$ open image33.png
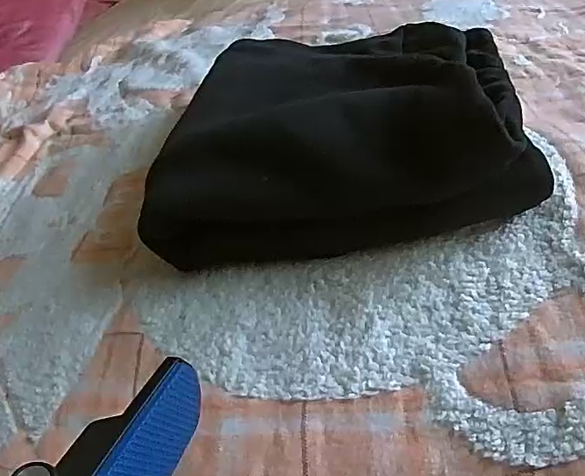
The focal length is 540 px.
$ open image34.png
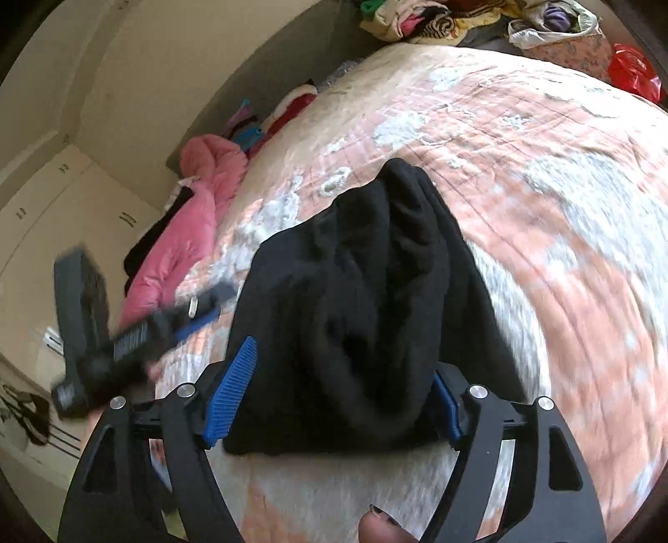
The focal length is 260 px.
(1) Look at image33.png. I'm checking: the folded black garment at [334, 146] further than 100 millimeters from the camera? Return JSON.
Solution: {"answer": true}
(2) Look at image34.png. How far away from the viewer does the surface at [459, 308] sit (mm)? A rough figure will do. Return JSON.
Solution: {"answer_mm": 122}
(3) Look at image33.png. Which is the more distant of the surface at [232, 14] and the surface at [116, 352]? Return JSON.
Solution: {"answer": "surface at [232, 14]"}
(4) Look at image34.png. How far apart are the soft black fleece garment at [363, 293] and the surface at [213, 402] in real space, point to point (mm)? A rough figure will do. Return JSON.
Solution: {"answer_mm": 93}
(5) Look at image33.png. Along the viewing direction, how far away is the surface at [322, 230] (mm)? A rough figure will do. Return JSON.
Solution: {"answer_mm": 254}
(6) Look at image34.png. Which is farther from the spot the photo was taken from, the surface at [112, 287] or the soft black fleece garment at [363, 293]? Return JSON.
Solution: {"answer": "surface at [112, 287]"}
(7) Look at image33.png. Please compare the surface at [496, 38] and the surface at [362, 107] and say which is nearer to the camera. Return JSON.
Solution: {"answer": "surface at [362, 107]"}
